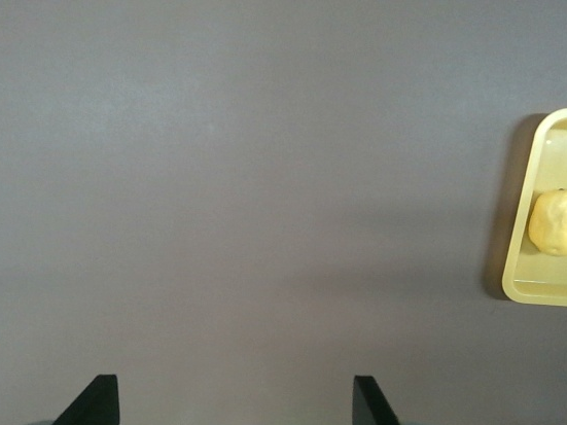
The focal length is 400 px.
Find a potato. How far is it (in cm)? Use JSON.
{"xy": [559, 222], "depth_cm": 51.7}
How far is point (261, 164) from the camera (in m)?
0.548
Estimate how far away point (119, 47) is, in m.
0.522
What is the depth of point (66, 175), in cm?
56.1
